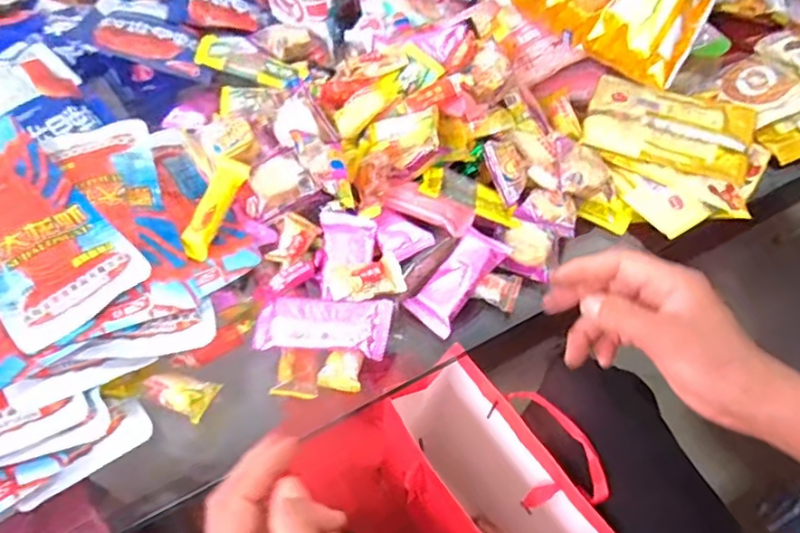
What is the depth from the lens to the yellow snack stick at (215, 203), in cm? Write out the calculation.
Opposite edges: (236, 160), (188, 257)
Real span across the line of sight ≈ 8.4 cm
Span in pixels = √((236 − 188)² + (257 − 160)²) = 108 px
Focal length ≈ 580 px
Distance = focal length × real span / span in pixels = 580 × 8.4 / 108 = 45.1 cm
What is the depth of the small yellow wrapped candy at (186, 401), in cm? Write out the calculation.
Opposite edges: (148, 377), (207, 410)
Real span across the line of sight ≈ 5.1 cm
Span in pixels = √((207 − 148)² + (410 − 377)²) = 68 px
Distance = focal length × real span / span in pixels = 580 × 5.1 / 68 = 43.5 cm
